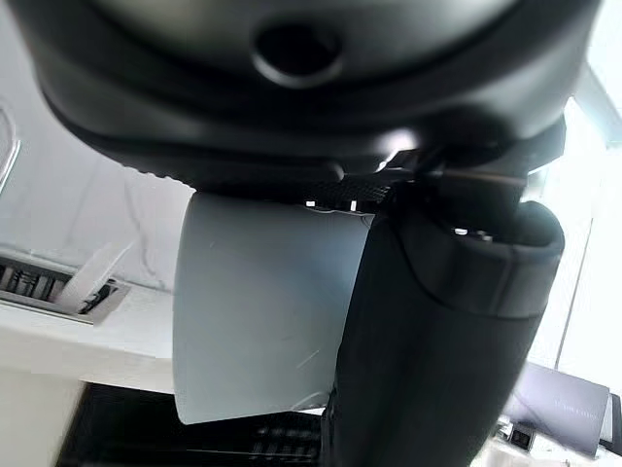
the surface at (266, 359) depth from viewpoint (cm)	8.6
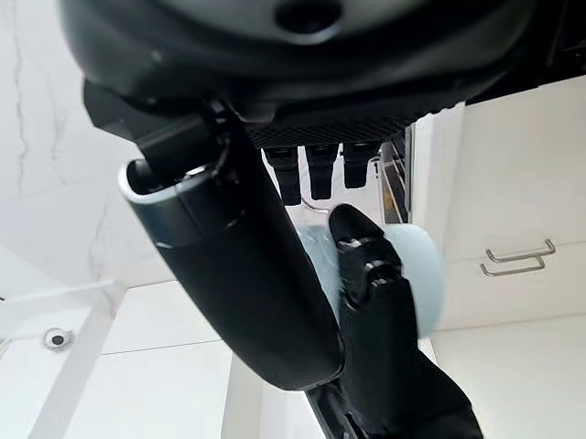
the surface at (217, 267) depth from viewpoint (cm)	7.2
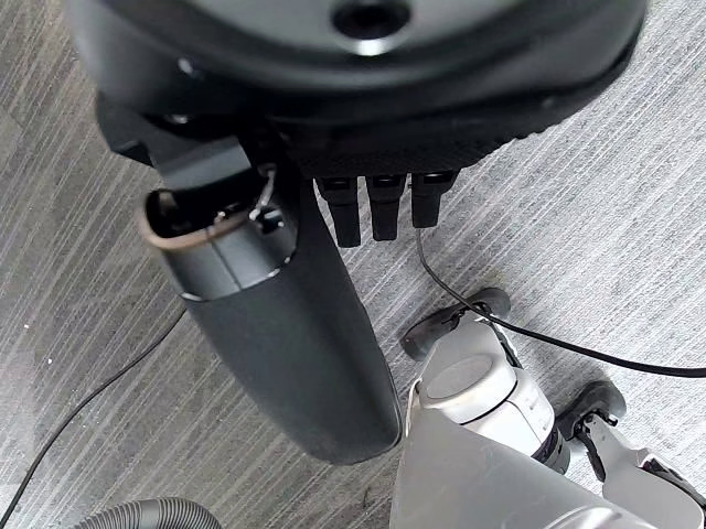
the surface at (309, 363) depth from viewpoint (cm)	7.8
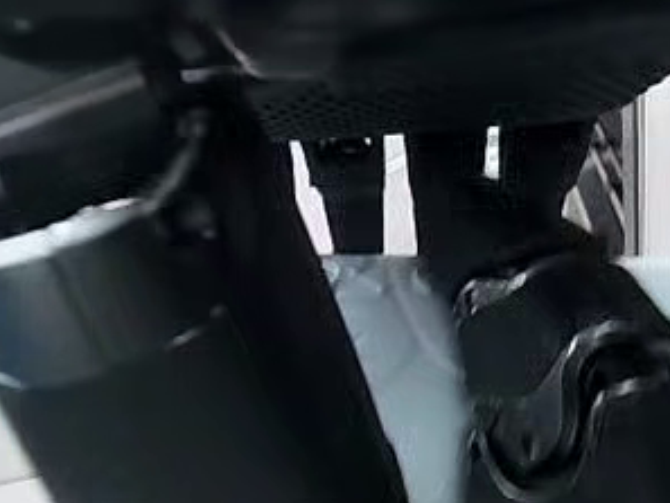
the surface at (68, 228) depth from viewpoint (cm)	6.5
